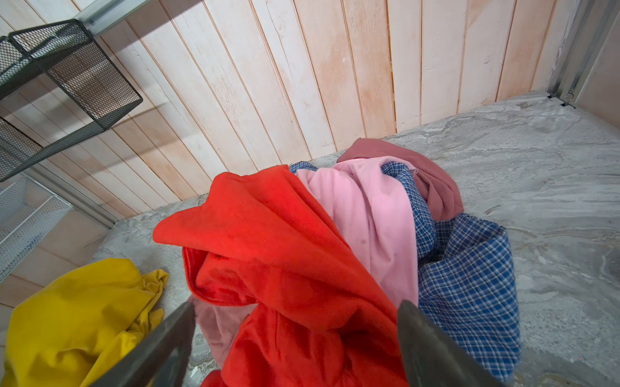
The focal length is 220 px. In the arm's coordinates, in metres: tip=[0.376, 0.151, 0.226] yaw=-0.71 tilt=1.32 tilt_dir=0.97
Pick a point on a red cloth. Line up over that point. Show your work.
Red cloth: at (317, 335)
Spot straight below the gripper: (338, 354)
Gap right in the picture ≈ -0.014 m
Gap up in the picture ≈ 0.012 m
Picture right, in the arm's axes = (cos(yaw), sin(yaw)) = (cos(-0.71), sin(-0.71)) = (0.758, -0.652)
Picture up, in the arm's axes = (-sin(yaw), cos(yaw)) = (0.652, 0.758)
Move = gap right × picture right + gap up × picture up = -0.014 × (0.758, -0.652) + 0.012 × (0.652, 0.758) = (-0.003, 0.018) m
Target = tip + move = (0.376, 0.151) + (-0.003, 0.018) = (0.373, 0.169) m
Distance to move = √((-0.003)² + 0.018²) = 0.018 m
Lined up already (within 0.02 m)? 0.018 < 0.02, so yes
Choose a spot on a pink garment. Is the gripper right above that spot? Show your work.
Pink garment: at (362, 198)
Spot straight below the gripper: (338, 354)
Gap right in the picture ≈ 0.044 m
Gap up in the picture ≈ 0.148 m
Picture right, in the arm's axes = (cos(yaw), sin(yaw)) = (cos(-0.71), sin(-0.71)) = (0.758, -0.652)
Picture up, in the arm's axes = (-sin(yaw), cos(yaw)) = (0.652, 0.758)
Move = gap right × picture right + gap up × picture up = 0.044 × (0.758, -0.652) + 0.148 × (0.652, 0.758) = (0.130, 0.083) m
Target = tip + move = (0.376, 0.151) + (0.130, 0.083) = (0.506, 0.234) m
Distance to move = √(0.130² + 0.083²) = 0.154 m
Lined up (within 0.02 m)? 0.154 ≥ 0.02, so no
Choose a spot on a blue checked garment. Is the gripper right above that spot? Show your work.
Blue checked garment: at (466, 277)
Spot straight below the gripper: (338, 354)
Gap right in the picture ≈ 0.103 m
Gap up in the picture ≈ 0.048 m
Picture right, in the arm's axes = (cos(yaw), sin(yaw)) = (cos(-0.71), sin(-0.71)) = (0.758, -0.652)
Picture up, in the arm's axes = (-sin(yaw), cos(yaw)) = (0.652, 0.758)
Move = gap right × picture right + gap up × picture up = 0.103 × (0.758, -0.652) + 0.048 × (0.652, 0.758) = (0.109, -0.031) m
Target = tip + move = (0.376, 0.151) + (0.109, -0.031) = (0.485, 0.120) m
Distance to move = √(0.109² + (-0.031)²) = 0.113 m
Lined up (within 0.02 m)? 0.113 ≥ 0.02, so no
